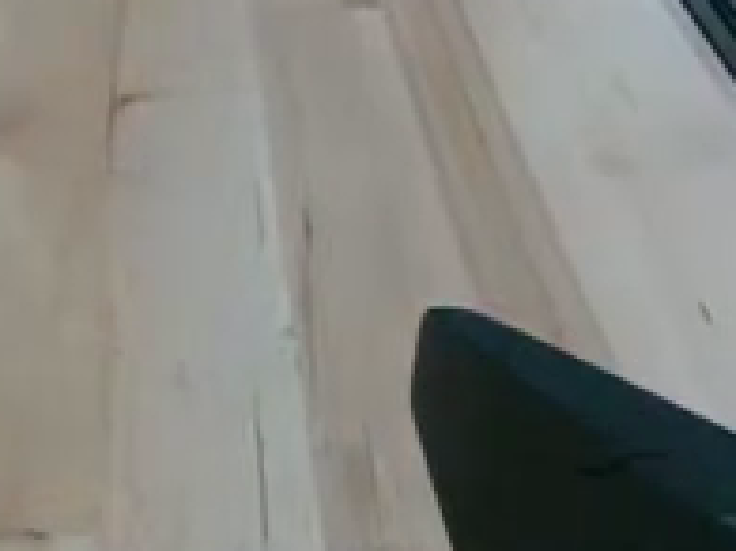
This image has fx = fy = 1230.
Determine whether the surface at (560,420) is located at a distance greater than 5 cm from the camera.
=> Yes.
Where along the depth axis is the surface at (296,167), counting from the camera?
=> 35.0 cm.
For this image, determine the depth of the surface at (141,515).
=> 26.1 cm.
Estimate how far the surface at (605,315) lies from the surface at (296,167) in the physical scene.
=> 8.9 cm.
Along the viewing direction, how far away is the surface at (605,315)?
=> 32.1 cm.
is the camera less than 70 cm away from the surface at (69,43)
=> Yes.
